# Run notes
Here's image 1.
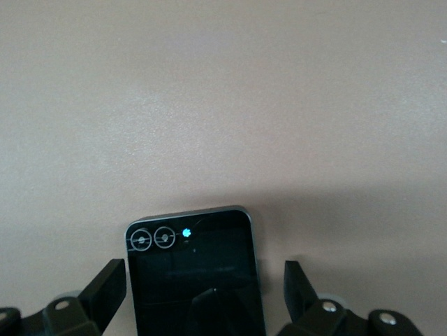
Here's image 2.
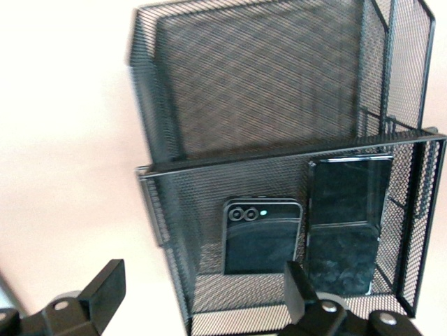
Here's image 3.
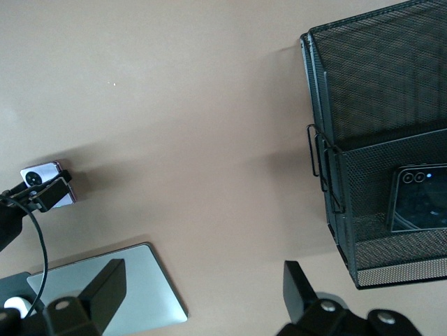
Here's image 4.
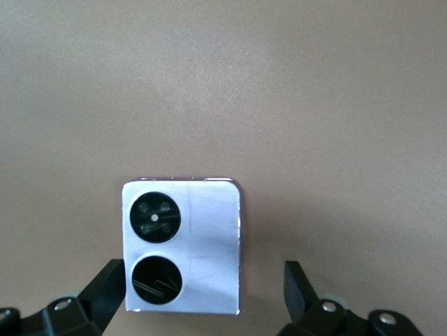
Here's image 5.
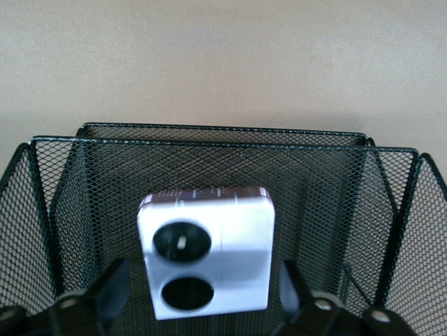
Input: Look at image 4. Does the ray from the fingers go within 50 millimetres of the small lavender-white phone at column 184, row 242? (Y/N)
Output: Y.
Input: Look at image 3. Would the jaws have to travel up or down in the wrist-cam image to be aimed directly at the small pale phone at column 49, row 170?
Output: up
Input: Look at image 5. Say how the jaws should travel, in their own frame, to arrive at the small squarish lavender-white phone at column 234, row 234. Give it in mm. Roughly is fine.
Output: right 16, up 27, back 17
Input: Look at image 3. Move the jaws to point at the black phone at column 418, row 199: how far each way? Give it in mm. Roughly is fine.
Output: right 244, up 5
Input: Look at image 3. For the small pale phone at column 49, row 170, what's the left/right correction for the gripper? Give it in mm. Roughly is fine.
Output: left 302
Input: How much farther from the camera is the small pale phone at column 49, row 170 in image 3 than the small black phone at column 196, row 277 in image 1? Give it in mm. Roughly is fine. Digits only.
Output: 323
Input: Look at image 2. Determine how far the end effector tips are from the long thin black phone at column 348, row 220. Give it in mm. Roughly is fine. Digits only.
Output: 161
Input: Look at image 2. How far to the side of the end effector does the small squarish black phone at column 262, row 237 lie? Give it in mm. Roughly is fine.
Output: right 47
